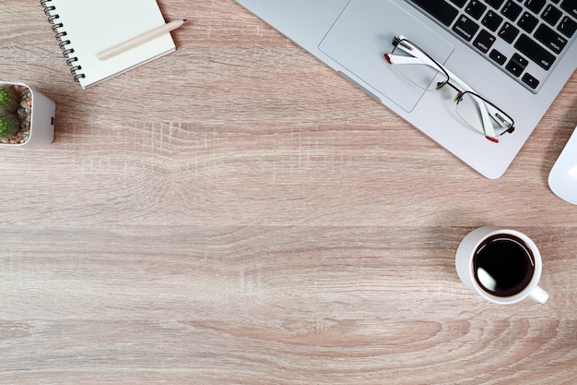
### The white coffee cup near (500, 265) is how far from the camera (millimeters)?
Roughly 738 mm

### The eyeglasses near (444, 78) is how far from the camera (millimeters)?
Roughly 744 mm

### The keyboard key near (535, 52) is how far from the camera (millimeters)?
Roughly 730 mm

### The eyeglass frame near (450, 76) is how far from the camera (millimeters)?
Roughly 739 mm

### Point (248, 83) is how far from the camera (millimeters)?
Roughly 763 mm

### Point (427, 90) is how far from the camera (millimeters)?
Roughly 743 mm

